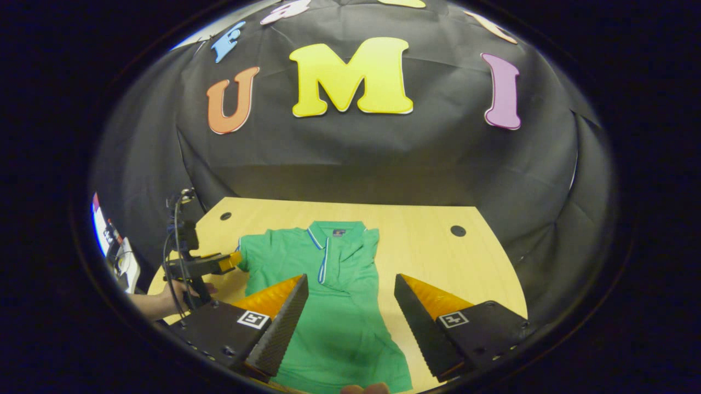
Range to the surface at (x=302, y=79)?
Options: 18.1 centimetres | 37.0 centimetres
37.0 centimetres
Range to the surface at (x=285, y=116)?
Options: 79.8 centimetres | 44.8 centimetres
44.8 centimetres
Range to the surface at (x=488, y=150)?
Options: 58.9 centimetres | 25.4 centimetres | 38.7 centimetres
38.7 centimetres
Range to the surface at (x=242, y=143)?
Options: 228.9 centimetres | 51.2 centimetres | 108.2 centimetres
51.2 centimetres
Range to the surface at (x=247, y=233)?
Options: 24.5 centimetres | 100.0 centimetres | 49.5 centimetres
49.5 centimetres
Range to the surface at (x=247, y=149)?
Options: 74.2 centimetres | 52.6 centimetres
52.6 centimetres
